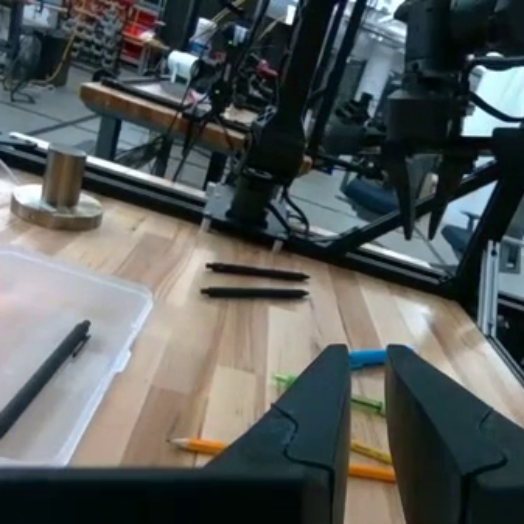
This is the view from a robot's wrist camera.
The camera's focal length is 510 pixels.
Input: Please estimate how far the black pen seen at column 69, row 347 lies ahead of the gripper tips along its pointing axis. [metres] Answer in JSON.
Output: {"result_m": 0.229}
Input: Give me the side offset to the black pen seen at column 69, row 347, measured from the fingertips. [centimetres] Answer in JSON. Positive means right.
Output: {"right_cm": -19.8}
